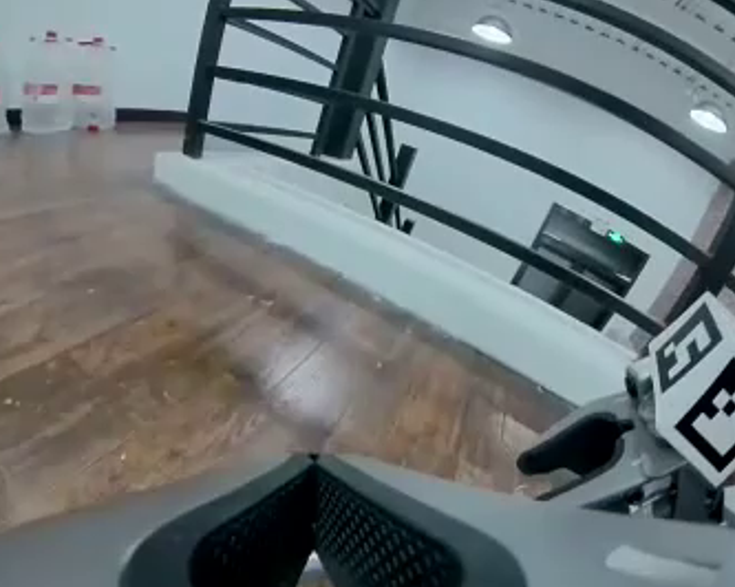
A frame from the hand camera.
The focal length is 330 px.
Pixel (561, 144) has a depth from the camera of 185.9 inches.
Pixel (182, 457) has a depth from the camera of 11.5 inches.
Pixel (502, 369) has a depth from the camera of 27.6 inches.
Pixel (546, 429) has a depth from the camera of 22.9 inches.
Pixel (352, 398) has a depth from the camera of 18.5 inches.
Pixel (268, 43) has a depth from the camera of 89.4 inches.
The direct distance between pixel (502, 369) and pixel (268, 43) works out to 114.6 inches.
